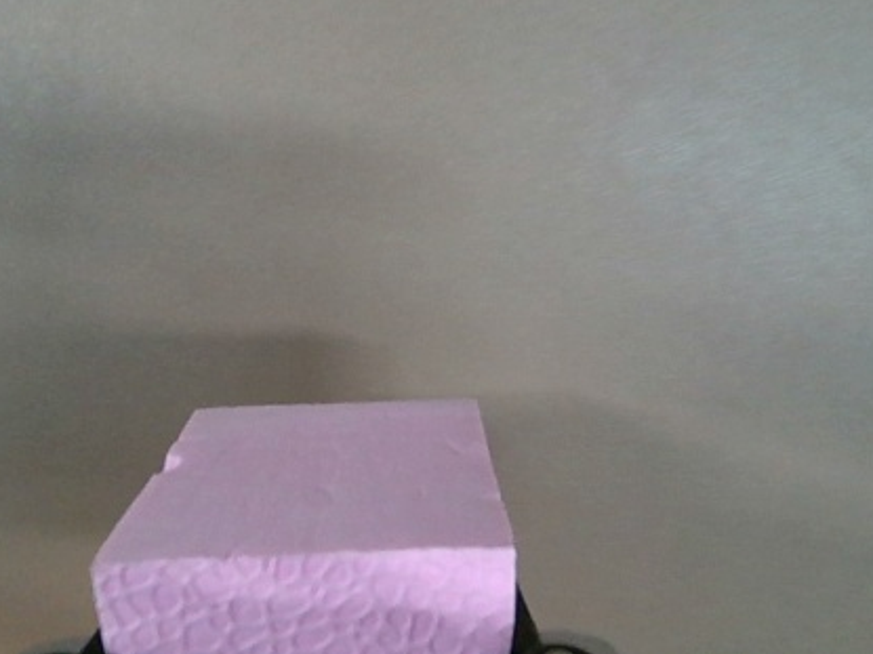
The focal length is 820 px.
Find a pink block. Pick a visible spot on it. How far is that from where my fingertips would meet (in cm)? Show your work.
Where the fingertips would meet: at (330, 581), depth ~ 16.4 cm
Pink block: at (306, 585), depth ~ 10.8 cm
Ahead = object depth - fingertip depth = 10.8 - 16.4 = -5.6 cm
Right of the fingertips ~ 0.0 cm
Down from the fingertips ~ -2.0 cm
Distance = sqrt(ahead**2 + right**2 + down**2) = sqrt((-5.6)**2 + 0.0**2 + (-2.0)**2) = 5.9 cm
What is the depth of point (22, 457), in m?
0.242
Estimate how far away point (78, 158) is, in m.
0.229
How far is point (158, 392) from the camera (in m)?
0.237
